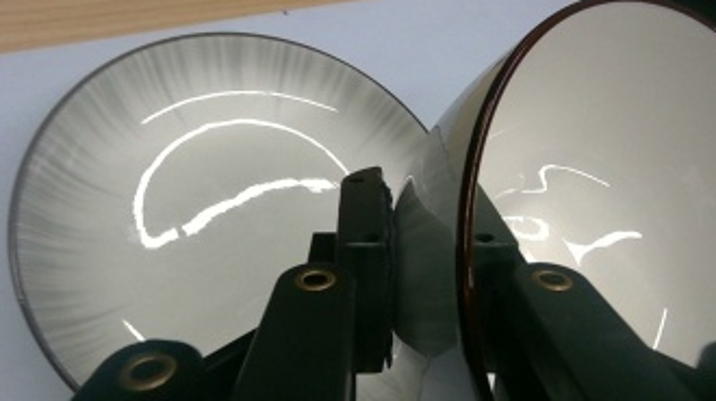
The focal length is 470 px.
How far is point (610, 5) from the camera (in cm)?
8.8
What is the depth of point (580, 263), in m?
0.145
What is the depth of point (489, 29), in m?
0.345
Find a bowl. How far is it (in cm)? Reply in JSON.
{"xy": [630, 204], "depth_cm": 13.1}
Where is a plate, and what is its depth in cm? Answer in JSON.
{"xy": [131, 185], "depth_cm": 19.6}
